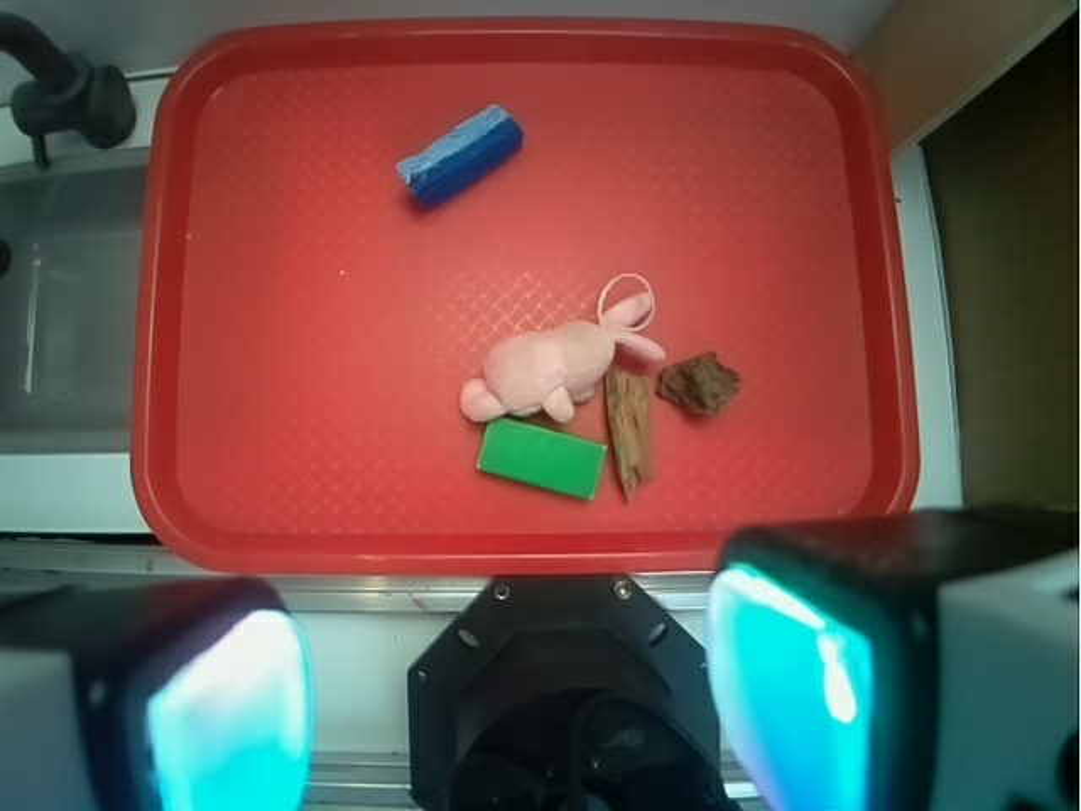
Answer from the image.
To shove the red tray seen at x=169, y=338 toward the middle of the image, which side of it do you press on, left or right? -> left
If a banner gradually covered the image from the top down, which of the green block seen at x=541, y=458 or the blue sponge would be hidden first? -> the blue sponge
